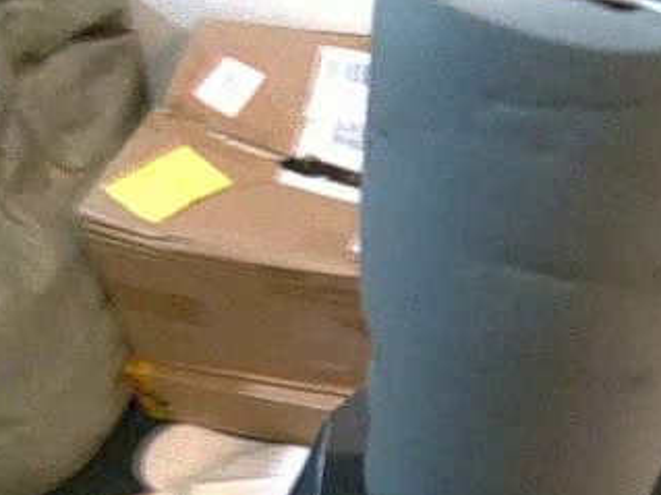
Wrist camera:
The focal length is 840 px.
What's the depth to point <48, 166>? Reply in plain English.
Along the camera's viewing axis, point <48, 166> is 79.2 cm out.
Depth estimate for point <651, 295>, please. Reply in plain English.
Point <651, 295> is at a depth of 5.9 cm.
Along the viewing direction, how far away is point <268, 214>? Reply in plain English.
The distance from the camera to point <268, 214> is 75.5 cm.
